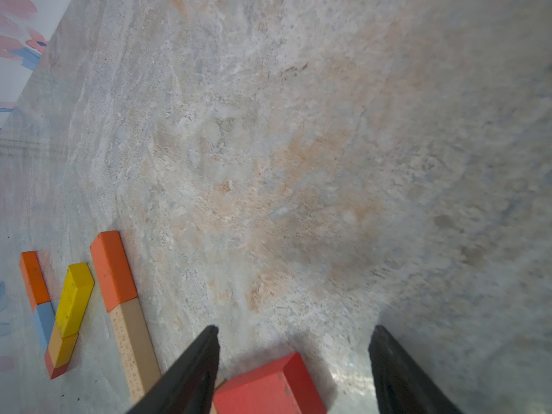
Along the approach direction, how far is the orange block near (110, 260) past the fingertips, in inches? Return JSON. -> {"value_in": 3.6}
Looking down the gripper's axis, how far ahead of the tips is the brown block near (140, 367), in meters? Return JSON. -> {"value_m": 0.045}
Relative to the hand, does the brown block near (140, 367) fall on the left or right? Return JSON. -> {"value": "left"}
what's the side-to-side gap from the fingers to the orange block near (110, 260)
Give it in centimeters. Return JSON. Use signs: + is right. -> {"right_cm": -15.8}
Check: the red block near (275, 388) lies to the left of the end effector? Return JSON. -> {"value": true}
